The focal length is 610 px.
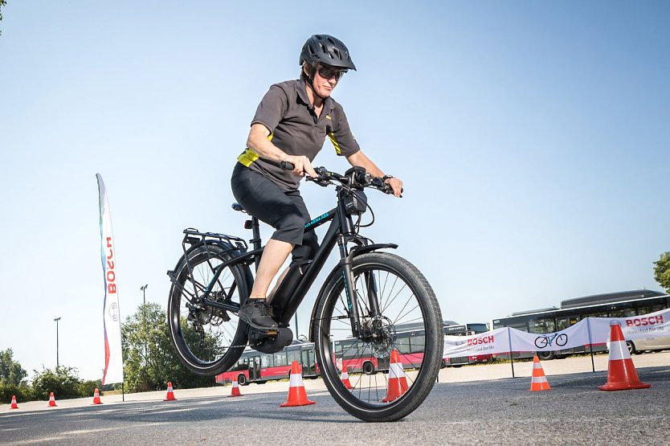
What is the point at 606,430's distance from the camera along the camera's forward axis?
3479 millimetres

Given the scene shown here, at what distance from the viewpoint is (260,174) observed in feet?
15.2

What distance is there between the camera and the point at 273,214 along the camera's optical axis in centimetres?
451

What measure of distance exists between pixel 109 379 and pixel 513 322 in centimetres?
2259

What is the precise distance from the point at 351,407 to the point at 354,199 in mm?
1487

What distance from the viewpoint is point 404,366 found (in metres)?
4.58

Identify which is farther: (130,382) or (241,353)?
(130,382)

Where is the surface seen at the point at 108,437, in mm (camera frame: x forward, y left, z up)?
(5125, 1888, -1791)

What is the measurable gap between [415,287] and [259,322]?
119 cm

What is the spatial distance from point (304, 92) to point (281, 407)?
5224 mm

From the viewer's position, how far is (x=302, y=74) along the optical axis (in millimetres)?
4508

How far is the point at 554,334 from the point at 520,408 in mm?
13994

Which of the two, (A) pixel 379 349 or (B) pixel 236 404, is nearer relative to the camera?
(A) pixel 379 349

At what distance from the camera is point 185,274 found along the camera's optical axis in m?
5.55

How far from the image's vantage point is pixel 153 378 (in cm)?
2500

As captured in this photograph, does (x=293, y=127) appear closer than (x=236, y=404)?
Yes

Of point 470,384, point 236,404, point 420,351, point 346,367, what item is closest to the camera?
point 420,351

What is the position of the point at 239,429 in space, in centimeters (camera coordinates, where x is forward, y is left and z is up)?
(492, 76, -165)

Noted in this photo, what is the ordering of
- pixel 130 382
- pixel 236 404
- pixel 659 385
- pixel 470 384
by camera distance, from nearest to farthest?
pixel 659 385, pixel 236 404, pixel 470 384, pixel 130 382

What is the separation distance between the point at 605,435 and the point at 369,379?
187cm

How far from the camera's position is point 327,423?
16.0 ft

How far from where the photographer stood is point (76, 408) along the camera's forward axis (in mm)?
17125

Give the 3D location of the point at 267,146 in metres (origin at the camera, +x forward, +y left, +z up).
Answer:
(4.14, 0.45, 0.52)
